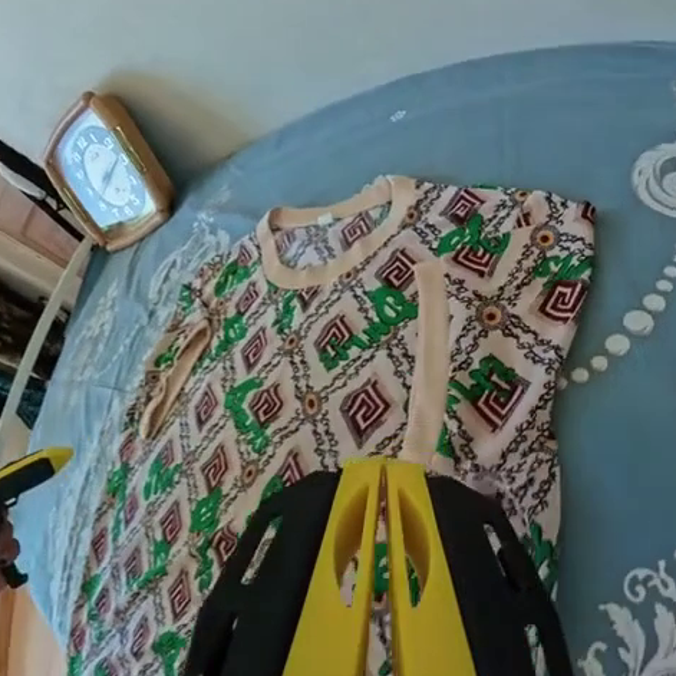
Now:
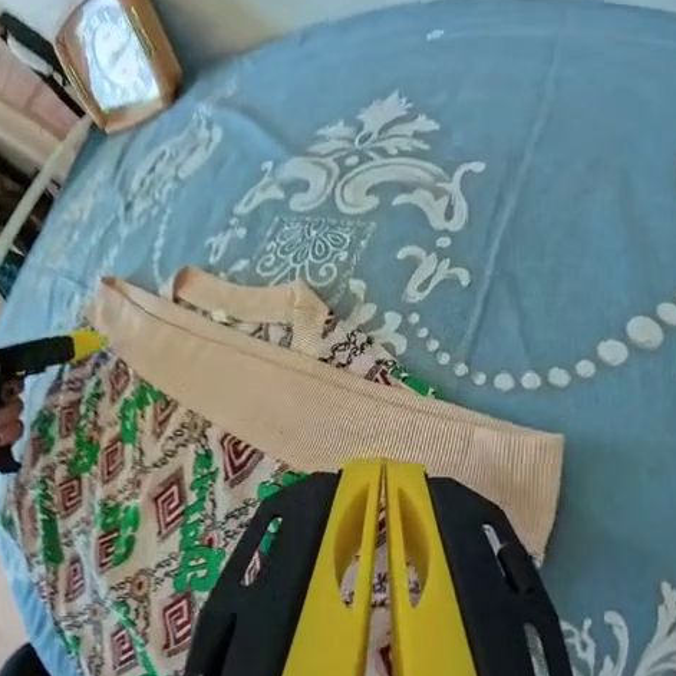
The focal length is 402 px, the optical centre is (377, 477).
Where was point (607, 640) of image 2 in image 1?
out of view
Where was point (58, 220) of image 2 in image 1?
[77, 337]
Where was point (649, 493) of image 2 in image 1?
out of view
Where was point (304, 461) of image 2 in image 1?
hidden
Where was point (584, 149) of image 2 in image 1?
[550, 190]
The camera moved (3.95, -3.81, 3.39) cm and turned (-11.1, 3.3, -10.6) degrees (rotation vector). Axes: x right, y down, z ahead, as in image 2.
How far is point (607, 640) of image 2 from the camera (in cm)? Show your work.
Same point in image 1: out of view, so can't triangulate
Depth by eye ≈ 19.1 cm
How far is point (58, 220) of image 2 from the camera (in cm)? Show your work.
Same point in image 1: (77, 337)
Lens distortion: too large to triangulate
Depth by eye ≈ 75.9 cm
